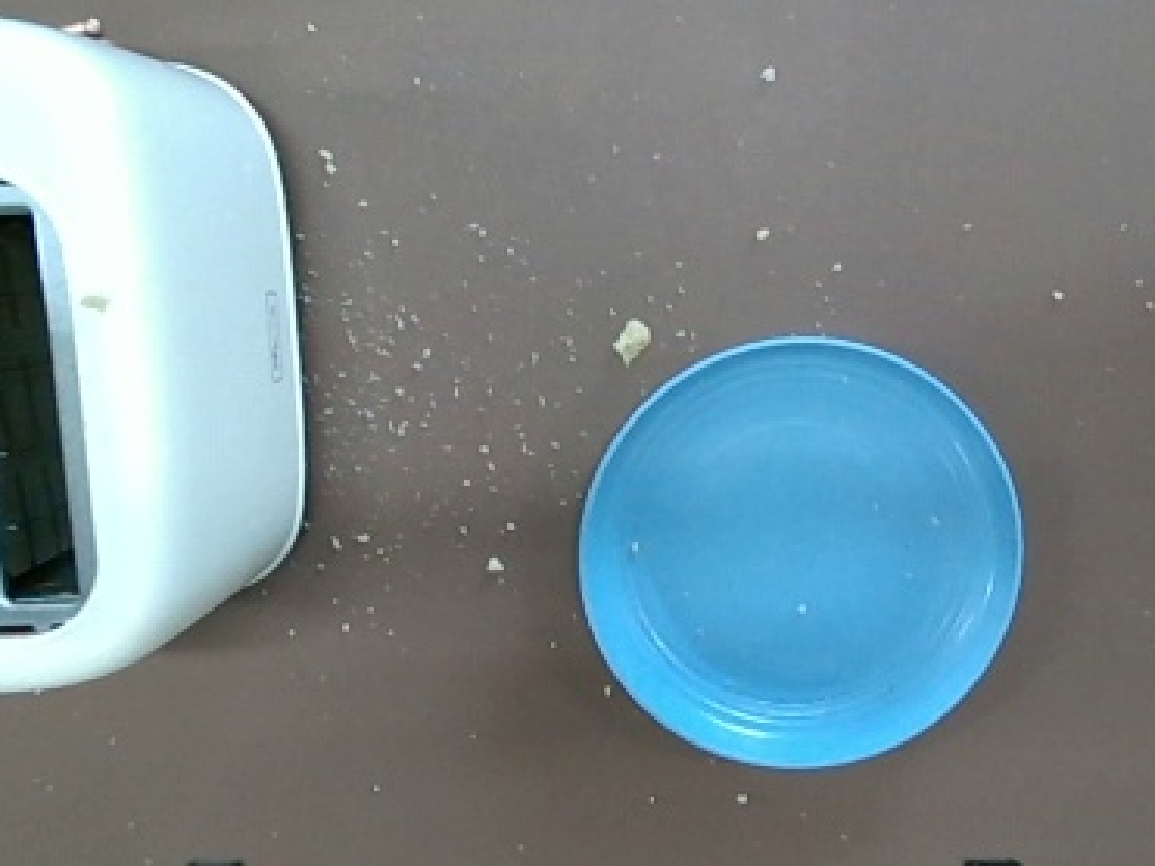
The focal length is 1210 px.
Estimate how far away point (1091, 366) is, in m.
0.550
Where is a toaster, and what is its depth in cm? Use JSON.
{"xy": [76, 197], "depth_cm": 37.4}
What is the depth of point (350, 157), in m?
0.531
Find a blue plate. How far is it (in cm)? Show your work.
Pixel: (804, 512)
Endpoints: (580, 552), (1022, 552)
Size in pixels = 1022 - 580 = 442 px
Actual size ≈ 19.8 cm
Distance from the camera = focal length × actual size / size in pixels = 1210 × 19.8 / 442 = 54.2 cm
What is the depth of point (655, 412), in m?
0.531
